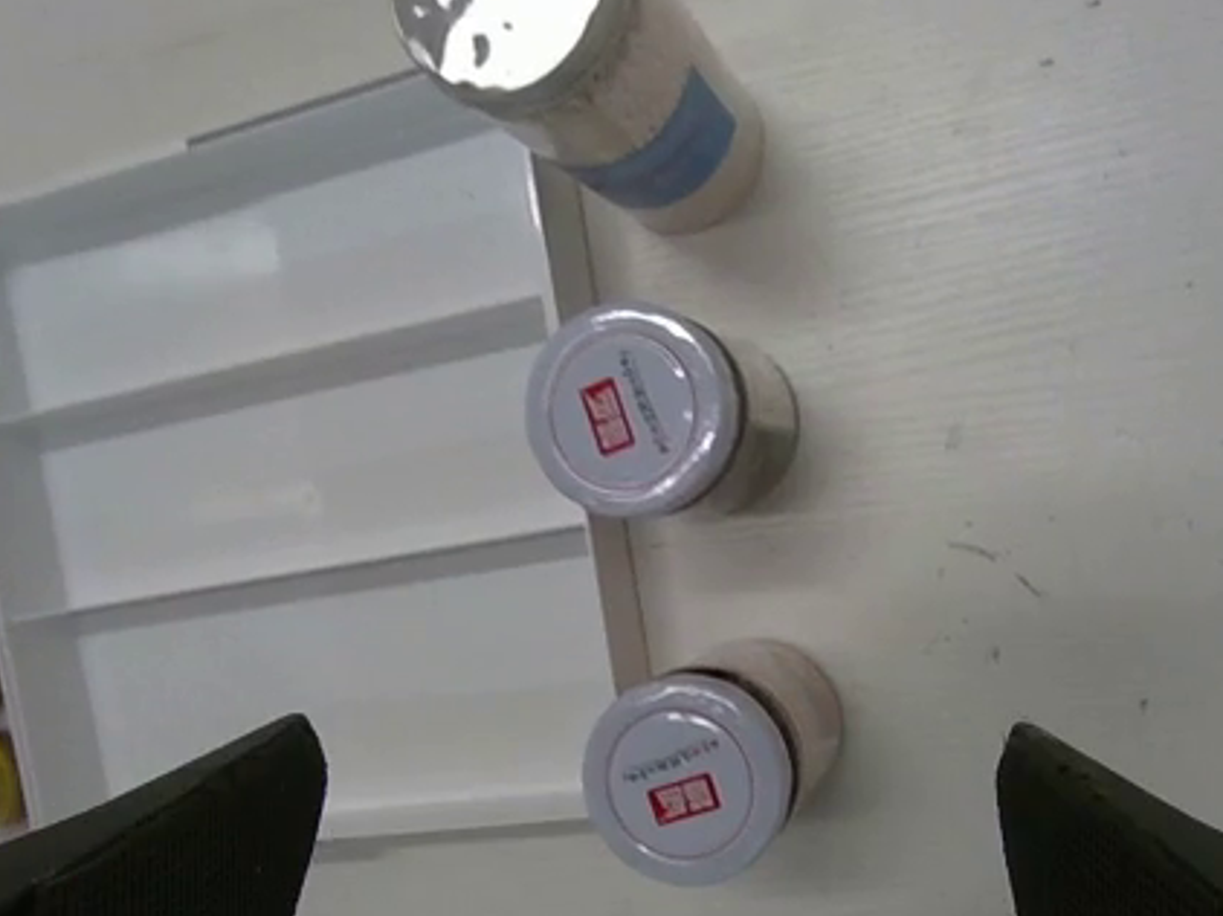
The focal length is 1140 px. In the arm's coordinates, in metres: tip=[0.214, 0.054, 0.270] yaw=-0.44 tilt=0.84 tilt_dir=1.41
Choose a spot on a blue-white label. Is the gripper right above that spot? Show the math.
Blue-white label: at (688, 149)
Spot straight below the gripper: (910, 602)
Error right in the image ≈ -0.060 m
Error up in the image ≈ 0.140 m
Image right, in the arm's axes = (cos(yaw), sin(yaw)) = (cos(-0.44), sin(-0.44)) = (0.905, -0.426)
Image up, in the arm's axes = (-sin(yaw), cos(yaw)) = (0.426, 0.905)
Move = error right * image right + error up * image up = -0.060 * (0.905, -0.426) + 0.140 * (0.426, 0.905) = (0.005, 0.152) m
Goal = tip + move = (0.214, 0.054) + (0.005, 0.152) = (0.219, 0.206) m
Length of the move = sqrt(0.005^2 + 0.152^2) = 0.152 m
Lined up (within 0.02 m)? 0.152 >= 0.02, so no
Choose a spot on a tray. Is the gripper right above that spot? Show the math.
Tray: at (236, 357)
Spot straight below the gripper: (910, 602)
Error right in the image ≈ -0.270 m
Error up in the image ≈ 0.092 m
Image right, in the arm's axes = (cos(yaw), sin(yaw)) = (cos(-0.44), sin(-0.44)) = (0.905, -0.426)
Image up, in the arm's axes = (-sin(yaw), cos(yaw)) = (0.426, 0.905)
Move = error right * image right + error up * image up = -0.270 * (0.905, -0.426) + 0.092 * (0.426, 0.905) = (-0.205, 0.198) m
Goal = tip + move = (0.214, 0.054) + (-0.205, 0.198) = (0.009, 0.252) m
Length of the move = sqrt((-0.205)^2 + 0.198^2) = 0.285 m
Lined up (within 0.02 m)? 0.285 >= 0.02, so no
